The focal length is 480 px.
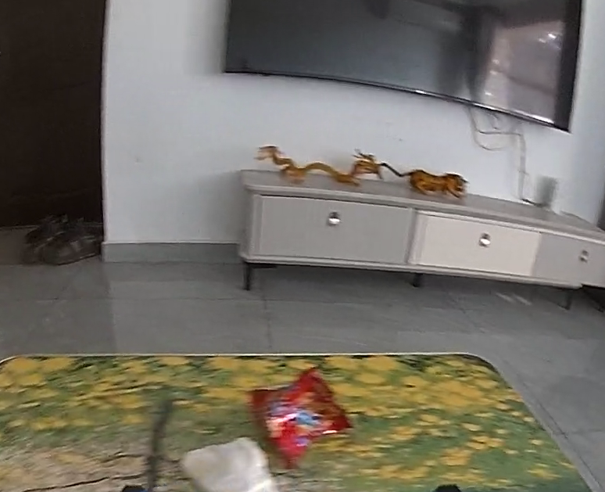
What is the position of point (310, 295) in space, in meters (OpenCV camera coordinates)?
(0.031, 0.189, 1.844)

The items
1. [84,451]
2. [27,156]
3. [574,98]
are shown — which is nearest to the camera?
[84,451]

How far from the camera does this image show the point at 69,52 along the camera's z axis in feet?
7.33

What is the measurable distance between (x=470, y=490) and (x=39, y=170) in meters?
2.69

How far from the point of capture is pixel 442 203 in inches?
72.05

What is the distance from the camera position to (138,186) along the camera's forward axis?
1.95 m

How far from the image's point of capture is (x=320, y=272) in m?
2.07

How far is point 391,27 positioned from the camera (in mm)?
1818

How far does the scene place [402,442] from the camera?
0.40m

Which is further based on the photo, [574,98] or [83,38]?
[83,38]

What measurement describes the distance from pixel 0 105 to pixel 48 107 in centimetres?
31.8

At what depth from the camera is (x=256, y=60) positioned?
5.883 ft

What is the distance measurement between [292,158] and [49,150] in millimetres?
1404

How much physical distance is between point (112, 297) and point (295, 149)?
3.053 ft

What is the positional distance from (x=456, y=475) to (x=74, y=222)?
7.225 ft

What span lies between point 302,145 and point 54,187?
4.748ft

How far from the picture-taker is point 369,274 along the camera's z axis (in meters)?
2.12

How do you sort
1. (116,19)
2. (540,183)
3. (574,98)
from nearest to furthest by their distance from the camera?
(116,19)
(574,98)
(540,183)

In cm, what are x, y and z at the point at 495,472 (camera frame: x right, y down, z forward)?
(17.5, 19.1, 36.6)

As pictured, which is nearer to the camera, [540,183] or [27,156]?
[540,183]

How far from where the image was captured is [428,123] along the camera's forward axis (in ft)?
6.61

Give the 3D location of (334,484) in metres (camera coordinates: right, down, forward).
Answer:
(0.026, 0.186, 0.344)

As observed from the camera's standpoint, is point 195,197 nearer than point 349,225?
No
